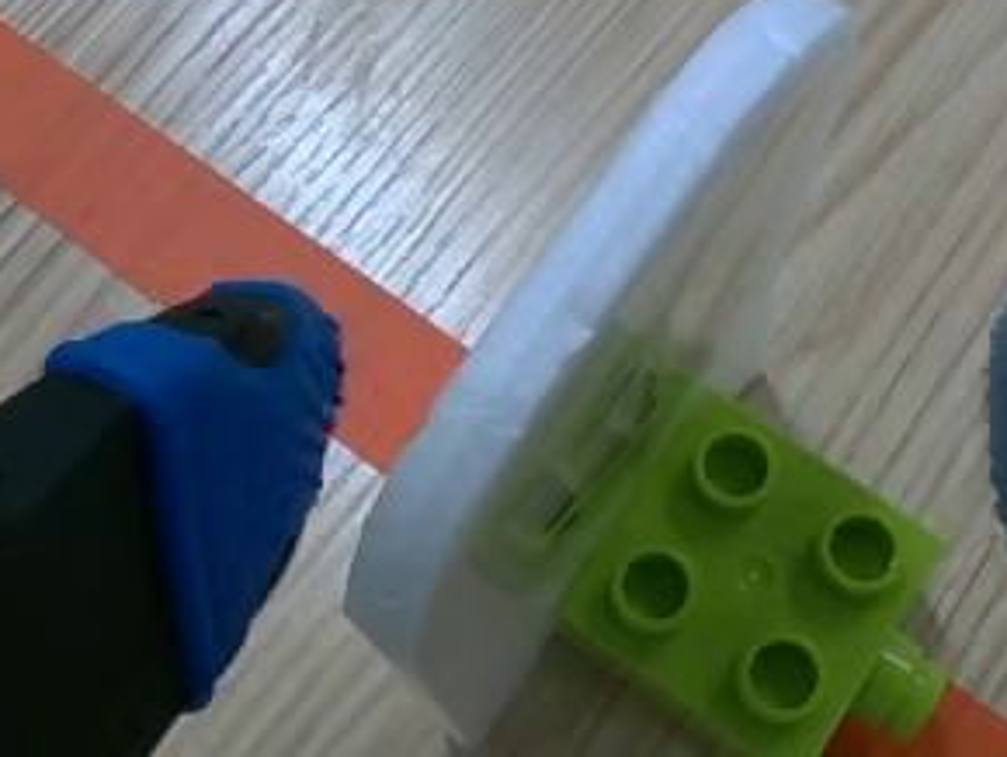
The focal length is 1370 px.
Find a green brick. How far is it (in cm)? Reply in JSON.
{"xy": [748, 585], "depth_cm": 15.2}
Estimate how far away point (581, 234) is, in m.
0.092
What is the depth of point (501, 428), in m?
0.091
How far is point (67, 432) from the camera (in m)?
0.097
